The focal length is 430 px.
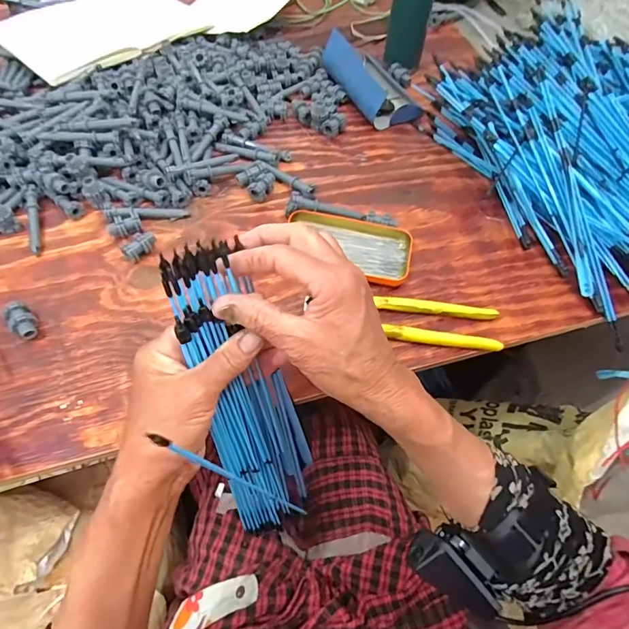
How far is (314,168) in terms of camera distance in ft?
1.929

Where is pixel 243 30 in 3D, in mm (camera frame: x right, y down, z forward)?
(-118, -472, 714)

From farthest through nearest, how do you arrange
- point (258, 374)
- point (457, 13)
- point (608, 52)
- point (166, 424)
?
point (457, 13) → point (608, 52) → point (258, 374) → point (166, 424)

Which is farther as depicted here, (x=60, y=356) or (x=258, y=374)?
(x=60, y=356)

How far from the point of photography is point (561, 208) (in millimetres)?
498

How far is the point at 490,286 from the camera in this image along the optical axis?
494 millimetres

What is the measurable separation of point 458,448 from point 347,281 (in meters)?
0.131

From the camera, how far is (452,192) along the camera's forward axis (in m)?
0.570

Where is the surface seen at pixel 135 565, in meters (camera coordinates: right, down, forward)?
(-0.115, 0.161, 0.276)

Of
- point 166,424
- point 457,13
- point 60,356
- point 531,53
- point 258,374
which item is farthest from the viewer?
point 457,13

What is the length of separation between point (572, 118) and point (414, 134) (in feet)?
0.666

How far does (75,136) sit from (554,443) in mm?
756

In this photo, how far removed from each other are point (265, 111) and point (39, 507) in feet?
2.088

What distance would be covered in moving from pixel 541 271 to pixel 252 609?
50.2 cm

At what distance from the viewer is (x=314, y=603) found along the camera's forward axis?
0.479 meters

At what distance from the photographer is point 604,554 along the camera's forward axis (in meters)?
0.286

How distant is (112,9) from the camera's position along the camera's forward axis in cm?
76.3

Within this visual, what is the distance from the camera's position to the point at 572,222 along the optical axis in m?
0.492

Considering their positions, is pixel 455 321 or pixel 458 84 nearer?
pixel 455 321

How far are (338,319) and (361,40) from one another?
2.289 ft

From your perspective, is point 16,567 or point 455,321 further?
point 16,567

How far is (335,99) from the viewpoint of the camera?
64.6cm

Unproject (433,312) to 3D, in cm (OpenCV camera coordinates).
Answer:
(12.6, -0.2, 45.5)
